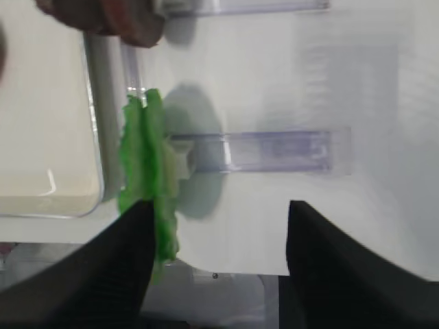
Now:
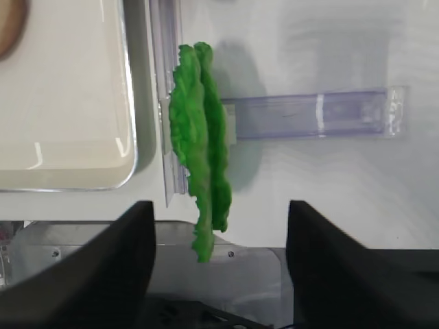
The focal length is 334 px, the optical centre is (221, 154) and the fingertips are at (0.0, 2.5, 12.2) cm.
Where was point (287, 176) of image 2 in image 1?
[243, 206]
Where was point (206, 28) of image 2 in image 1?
[165, 73]
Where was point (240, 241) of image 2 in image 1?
[203, 266]
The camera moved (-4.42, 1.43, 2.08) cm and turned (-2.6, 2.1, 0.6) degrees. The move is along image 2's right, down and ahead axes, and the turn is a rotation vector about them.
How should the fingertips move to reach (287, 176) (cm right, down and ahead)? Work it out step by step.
Match in image 1: (243, 206)
Lens distortion: small
With the camera's turn undone = (243, 206) rotated by (2.6, -2.1, -0.6) degrees = (231, 190)
Parallax in x = 231 − 287 = -56 px
Pixels from centre = 231 − 221 = 10 px
Depth = (focal length × move right − pixels from centre × move ahead) / parallax = (334 × (-4.42) − 10 × 2.08) / (-56) = (-1476.28 − 20.8) / (-56) = -1497.08 / (-56) = 26.7 cm
Right of the camera = (x − centre x) × depth / focal length = (287 − 221) × 26.7 / 334 = 5.3 cm
Down from the camera = (y − centre y) × depth / focal length = (176 − 154) × 26.7 / 334 = 1.8 cm
Offset = (right, down, depth) − fingertips = (5.3, 1.8, 26.7) − (0.0, 2.5, 12.2) = (5.3, -0.7, 14.5) cm
Between the fingers? no
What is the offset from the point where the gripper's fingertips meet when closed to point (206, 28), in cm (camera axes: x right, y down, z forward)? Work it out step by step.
Match in image 1: (165, 73)
Lens distortion: small
With the camera's turn undone = (165, 73) rotated by (2.6, -2.1, -0.6) degrees = (151, 57)
Parallax in x = 151 − 206 = -55 px
Pixels from centre = 151 − 221 = -70 px
Depth = (focal length × move right − pixels from centre × move ahead) / parallax = (334 × (-4.42) − (-70) × 2.08) / (-55) = (-1476.28 − (-145.6)) / (-55) = -1330.68 / (-55) = 24.2 cm
Right of the camera = (x − centre x) × depth / focal length = (206 − 221) × 24.2 / 334 = -1.1 cm
Down from the camera = (y − centre y) × depth / focal length = (28 − 154) × 24.2 / 334 = -9.1 cm
Offset = (right, down, depth) − fingertips = (-1.1, -9.1, 24.2) − (0.0, 2.5, 12.2) = (-1.1, -11.6, 12.0) cm
Between the fingers? no
